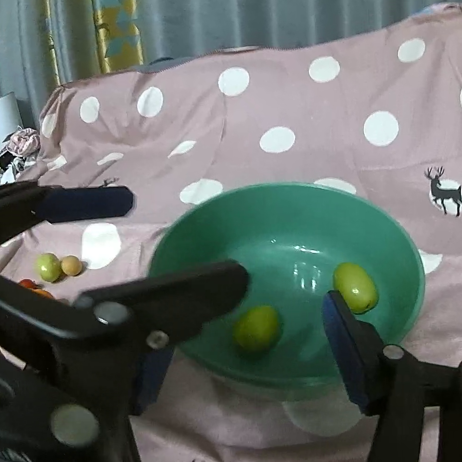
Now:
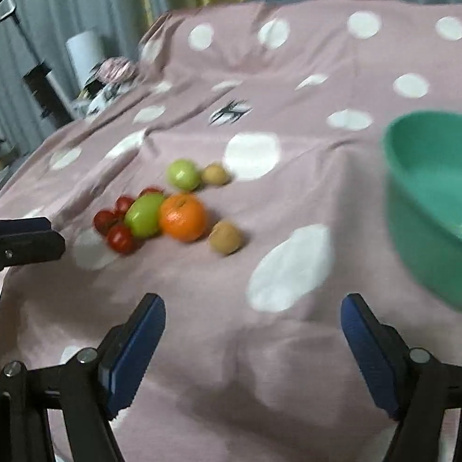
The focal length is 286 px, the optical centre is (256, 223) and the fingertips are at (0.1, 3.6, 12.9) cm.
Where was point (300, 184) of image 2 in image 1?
[125, 276]
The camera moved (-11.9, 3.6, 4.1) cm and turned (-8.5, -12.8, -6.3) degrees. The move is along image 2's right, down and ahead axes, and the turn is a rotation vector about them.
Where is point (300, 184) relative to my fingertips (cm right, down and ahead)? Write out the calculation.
In image 1: (125, 276)
Lens distortion: too large to triangulate
Estimated depth ≈ 26.8 cm
Right of the camera = (x - centre x) * depth / focal length = (300 - 256) * 26.8 / 286 = 4.1 cm
Down from the camera = (y - centre y) * depth / focal length = (184 - 223) * 26.8 / 286 = -3.7 cm
From the fingertips = (right, down, depth) - fingertips = (4.1, -3.7, 26.8) - (0.1, 3.6, 12.9) = (4.0, -7.3, 13.9) cm
Between the fingers? no
